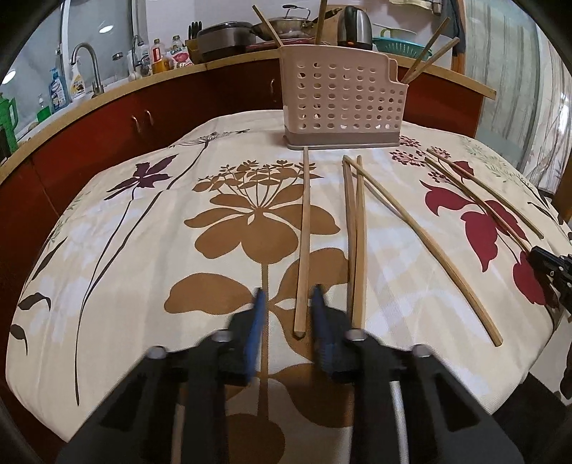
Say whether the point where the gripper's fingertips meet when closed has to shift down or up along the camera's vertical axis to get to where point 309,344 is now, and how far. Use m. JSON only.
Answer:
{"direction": "down", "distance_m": 0.022}

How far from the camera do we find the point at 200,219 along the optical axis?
0.187 meters

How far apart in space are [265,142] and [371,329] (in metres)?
0.292

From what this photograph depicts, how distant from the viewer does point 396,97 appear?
239mm

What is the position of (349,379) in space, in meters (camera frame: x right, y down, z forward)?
(0.021, 0.048, 0.063)

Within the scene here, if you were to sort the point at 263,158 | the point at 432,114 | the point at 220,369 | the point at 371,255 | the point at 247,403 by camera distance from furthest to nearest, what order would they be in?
1. the point at 432,114
2. the point at 263,158
3. the point at 371,255
4. the point at 247,403
5. the point at 220,369

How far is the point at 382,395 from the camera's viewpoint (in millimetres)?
46

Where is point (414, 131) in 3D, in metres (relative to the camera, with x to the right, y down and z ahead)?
(0.269, -0.232, 0.368)

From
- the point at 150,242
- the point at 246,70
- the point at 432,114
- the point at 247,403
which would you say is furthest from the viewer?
the point at 246,70

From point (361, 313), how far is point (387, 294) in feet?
0.079

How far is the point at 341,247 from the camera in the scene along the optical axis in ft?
0.512

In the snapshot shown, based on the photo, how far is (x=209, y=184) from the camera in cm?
23.1

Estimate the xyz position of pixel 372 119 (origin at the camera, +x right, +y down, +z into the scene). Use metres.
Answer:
(0.120, -0.171, 0.260)

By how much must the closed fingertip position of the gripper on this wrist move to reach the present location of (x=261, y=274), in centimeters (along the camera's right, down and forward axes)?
(-1.7, -1.2, 1.3)

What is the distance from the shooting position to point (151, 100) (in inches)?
21.33

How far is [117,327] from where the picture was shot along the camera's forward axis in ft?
0.368

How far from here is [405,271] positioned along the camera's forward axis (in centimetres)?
13.9

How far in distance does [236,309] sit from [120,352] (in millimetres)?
91

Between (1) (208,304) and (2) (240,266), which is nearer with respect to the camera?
(1) (208,304)

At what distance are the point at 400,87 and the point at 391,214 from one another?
0.697 ft

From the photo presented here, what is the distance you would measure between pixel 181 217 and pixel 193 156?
0.503 ft

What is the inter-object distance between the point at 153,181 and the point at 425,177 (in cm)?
36.0

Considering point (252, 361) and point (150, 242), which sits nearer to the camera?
point (252, 361)

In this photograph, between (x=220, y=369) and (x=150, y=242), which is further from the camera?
(x=150, y=242)

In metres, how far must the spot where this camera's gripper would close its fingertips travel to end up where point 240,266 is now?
0.041

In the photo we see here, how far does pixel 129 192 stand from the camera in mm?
241

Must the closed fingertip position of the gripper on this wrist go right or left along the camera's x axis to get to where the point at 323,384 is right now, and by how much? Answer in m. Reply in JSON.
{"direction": "right", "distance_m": 0.019}
